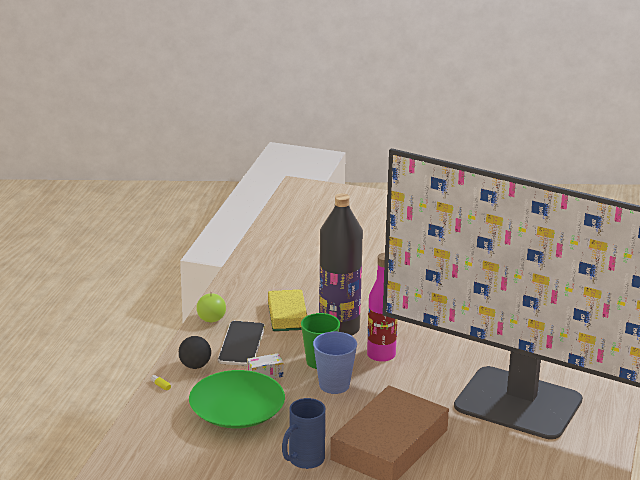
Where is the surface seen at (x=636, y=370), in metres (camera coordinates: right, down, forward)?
(0.585, 0.241, 2.697)

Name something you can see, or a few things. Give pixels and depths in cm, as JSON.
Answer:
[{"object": "box", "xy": [389, 434], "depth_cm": 268.2}]

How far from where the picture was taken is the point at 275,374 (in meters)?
2.922

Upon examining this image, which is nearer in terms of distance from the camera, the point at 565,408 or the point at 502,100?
the point at 565,408

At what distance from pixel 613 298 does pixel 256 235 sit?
1.051 m

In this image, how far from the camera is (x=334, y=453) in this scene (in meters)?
2.685

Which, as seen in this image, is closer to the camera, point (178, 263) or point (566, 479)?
point (566, 479)

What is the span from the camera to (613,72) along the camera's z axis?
5.257 meters

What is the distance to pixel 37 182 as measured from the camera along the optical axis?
5.432 m

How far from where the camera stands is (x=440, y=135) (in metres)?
5.375

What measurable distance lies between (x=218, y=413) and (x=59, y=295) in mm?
2030

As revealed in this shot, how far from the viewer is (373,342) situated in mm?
2970

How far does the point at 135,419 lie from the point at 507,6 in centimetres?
279.7

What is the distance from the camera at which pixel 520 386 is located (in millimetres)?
2849

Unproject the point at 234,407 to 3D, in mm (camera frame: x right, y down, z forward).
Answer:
(-166, 325, 2832)

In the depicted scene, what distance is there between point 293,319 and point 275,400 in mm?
280

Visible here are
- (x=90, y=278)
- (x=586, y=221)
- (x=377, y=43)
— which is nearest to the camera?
(x=586, y=221)

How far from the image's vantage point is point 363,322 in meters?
3.114
